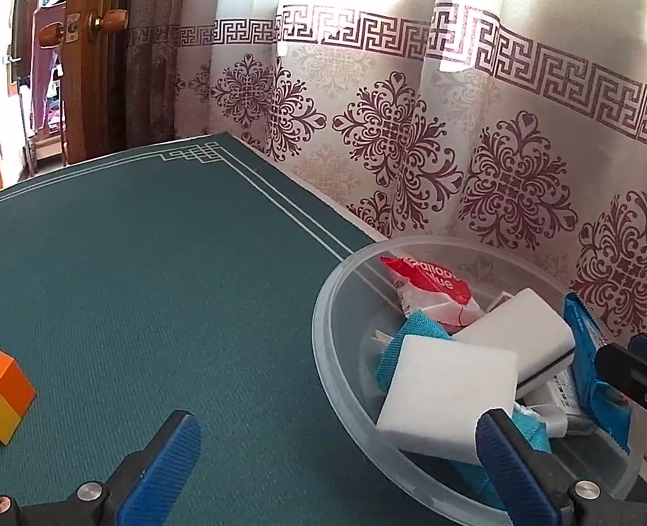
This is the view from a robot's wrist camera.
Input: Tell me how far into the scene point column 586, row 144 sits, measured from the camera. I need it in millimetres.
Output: 239
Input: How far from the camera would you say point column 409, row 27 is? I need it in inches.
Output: 13.9
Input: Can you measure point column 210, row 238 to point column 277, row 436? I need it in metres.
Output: 0.181
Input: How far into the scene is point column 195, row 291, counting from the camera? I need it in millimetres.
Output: 238
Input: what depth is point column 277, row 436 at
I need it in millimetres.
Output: 162
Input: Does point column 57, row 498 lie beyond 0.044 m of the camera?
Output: yes
